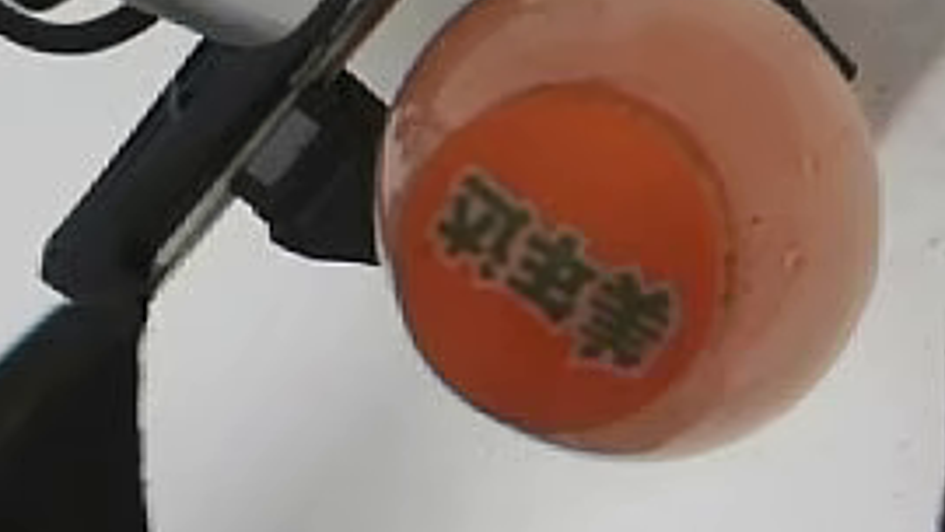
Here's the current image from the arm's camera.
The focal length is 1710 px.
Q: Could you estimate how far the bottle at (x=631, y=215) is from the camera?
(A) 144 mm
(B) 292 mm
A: (A)
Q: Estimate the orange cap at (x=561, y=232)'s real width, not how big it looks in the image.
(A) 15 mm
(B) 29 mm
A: (B)
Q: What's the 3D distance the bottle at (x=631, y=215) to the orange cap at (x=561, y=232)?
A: 6 mm
